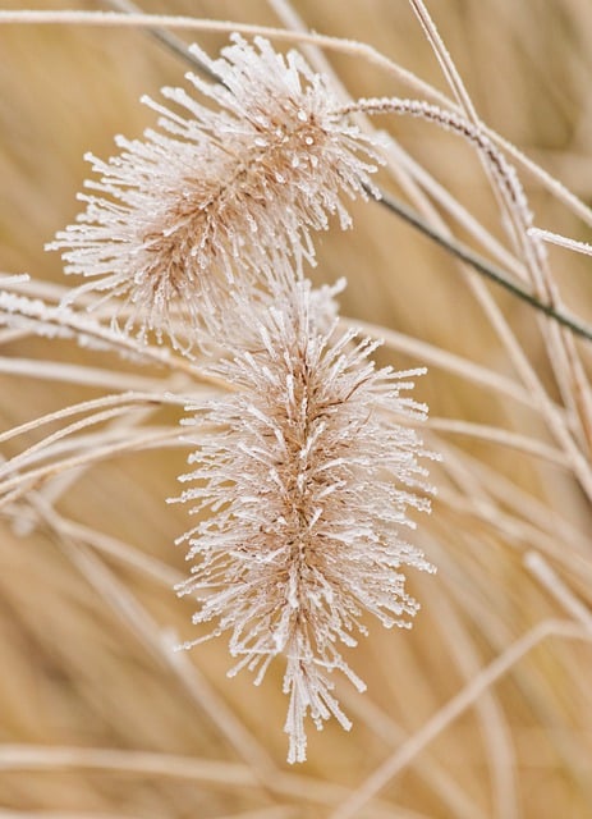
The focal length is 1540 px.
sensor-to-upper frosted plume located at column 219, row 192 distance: 10.1 inches
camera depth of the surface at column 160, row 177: 10.1 inches
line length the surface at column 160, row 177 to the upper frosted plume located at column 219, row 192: 0.4 inches
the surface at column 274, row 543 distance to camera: 9.9 inches
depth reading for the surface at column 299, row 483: 9.8 inches
